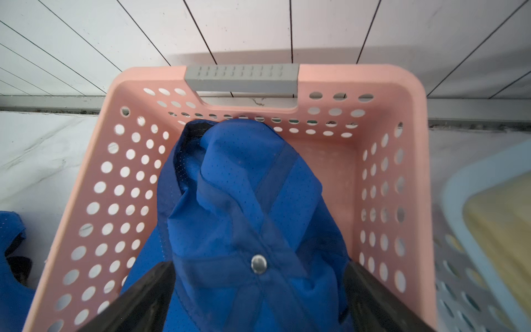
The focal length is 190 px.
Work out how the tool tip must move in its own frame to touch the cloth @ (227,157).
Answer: Measured from the fingertips in gripper coordinates, the cloth @ (227,157) lies 2.1 cm left, 3.9 cm up and 4.8 cm forward.
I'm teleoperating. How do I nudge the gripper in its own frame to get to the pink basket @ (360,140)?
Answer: It's 8.7 cm right, 3.5 cm up and 9.1 cm forward.
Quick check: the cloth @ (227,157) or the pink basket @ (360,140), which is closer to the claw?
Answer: The nearer one: the cloth.
